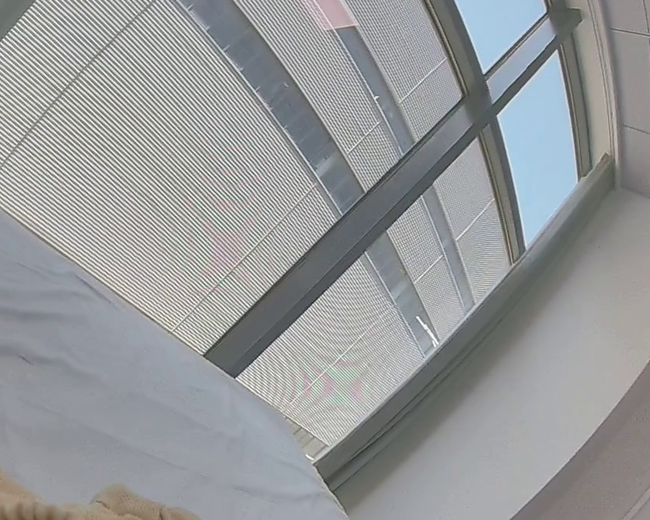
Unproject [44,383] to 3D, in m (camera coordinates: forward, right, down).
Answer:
(0.437, -0.380, 0.162)

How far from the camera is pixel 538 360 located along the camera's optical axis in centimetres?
210.8

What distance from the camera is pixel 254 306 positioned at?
5.247 feet

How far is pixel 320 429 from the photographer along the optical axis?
2013mm

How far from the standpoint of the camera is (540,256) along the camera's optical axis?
2327 millimetres

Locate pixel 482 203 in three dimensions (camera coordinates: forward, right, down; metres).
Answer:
(2.123, 0.819, -0.305)

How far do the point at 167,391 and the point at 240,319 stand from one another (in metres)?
0.781

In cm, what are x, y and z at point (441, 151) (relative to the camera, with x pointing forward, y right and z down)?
(171.7, 49.1, -45.2)

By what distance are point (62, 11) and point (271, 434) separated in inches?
56.51

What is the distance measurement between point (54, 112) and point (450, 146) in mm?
1473

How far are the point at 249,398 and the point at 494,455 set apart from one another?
1.330 metres

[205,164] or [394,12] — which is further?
[394,12]

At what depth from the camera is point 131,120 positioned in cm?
105.7

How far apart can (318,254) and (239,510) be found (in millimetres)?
1124

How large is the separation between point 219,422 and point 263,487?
0.676ft

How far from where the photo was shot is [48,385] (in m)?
0.443

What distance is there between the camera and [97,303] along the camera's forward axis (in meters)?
0.877

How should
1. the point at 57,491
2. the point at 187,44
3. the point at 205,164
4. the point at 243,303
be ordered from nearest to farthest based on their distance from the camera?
the point at 57,491
the point at 187,44
the point at 205,164
the point at 243,303

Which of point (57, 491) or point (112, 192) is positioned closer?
point (57, 491)

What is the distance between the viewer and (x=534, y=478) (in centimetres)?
173.8

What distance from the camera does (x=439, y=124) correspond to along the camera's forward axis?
1828 millimetres

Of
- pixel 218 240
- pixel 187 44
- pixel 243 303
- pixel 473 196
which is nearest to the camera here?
pixel 187 44

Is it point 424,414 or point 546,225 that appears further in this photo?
point 546,225
